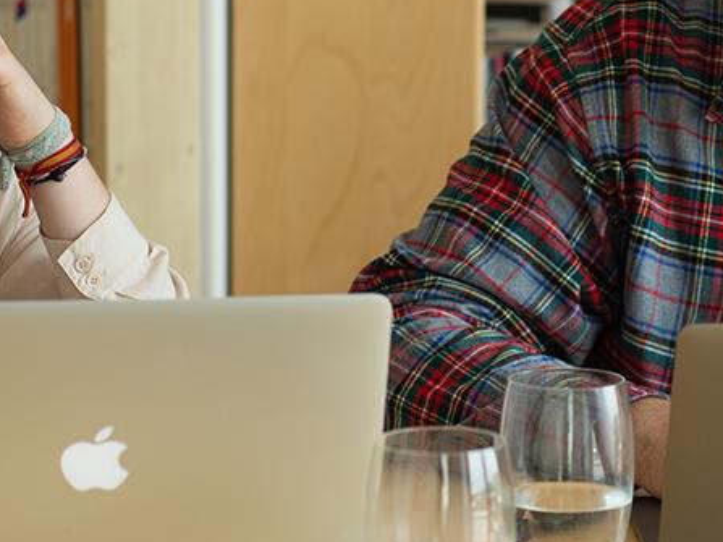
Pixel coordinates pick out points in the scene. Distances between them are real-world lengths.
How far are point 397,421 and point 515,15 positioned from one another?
1.70 meters

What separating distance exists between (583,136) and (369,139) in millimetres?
863

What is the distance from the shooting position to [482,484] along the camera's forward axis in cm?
109

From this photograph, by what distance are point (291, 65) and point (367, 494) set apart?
165 cm

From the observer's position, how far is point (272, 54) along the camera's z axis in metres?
2.72

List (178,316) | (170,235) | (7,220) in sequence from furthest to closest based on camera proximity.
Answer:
(170,235) → (7,220) → (178,316)

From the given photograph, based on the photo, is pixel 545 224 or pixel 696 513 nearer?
pixel 696 513

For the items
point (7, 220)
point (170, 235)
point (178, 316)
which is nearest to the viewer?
point (178, 316)

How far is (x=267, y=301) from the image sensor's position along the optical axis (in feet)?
3.85

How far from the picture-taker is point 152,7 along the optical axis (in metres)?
2.59

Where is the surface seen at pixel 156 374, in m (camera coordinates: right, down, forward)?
(-0.11, 0.05, 1.17)

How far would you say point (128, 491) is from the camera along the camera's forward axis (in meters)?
1.19

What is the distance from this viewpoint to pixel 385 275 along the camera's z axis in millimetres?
1932

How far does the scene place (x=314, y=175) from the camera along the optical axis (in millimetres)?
2753

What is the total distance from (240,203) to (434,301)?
0.92 meters

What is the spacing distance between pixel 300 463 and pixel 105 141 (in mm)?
1358

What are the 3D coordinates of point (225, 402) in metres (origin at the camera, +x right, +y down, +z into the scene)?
(-0.07, 0.07, 1.18)

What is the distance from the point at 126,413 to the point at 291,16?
1582mm

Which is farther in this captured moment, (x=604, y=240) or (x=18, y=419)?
(x=604, y=240)

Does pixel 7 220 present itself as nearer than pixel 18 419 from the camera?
No

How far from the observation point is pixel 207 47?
8.85ft

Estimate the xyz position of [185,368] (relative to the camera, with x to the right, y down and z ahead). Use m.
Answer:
(-0.09, 0.05, 1.17)

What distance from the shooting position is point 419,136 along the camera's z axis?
8.99 ft
